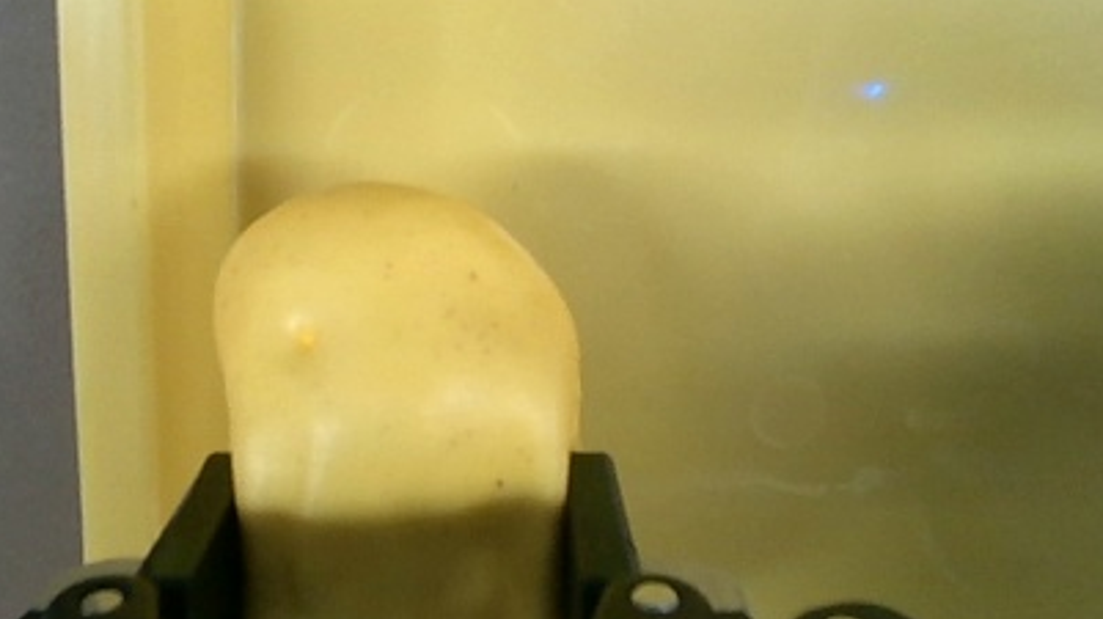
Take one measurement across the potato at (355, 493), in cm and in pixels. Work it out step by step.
Actual size: about 4.3 cm
Edges: (235, 493), (565, 493)
Apparent size = 565 - 235 = 330 px
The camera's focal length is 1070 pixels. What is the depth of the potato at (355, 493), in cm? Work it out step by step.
Distance from the camera = focal length * actual size / apparent size = 1070 * 4.3 / 330 = 13.9 cm
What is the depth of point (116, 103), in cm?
19.8
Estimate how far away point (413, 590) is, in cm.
13.3
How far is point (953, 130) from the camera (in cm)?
21.7
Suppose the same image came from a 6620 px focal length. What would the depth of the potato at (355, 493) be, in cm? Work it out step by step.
Distance from the camera = focal length * actual size / apparent size = 6620 * 4.3 / 330 = 86.3 cm
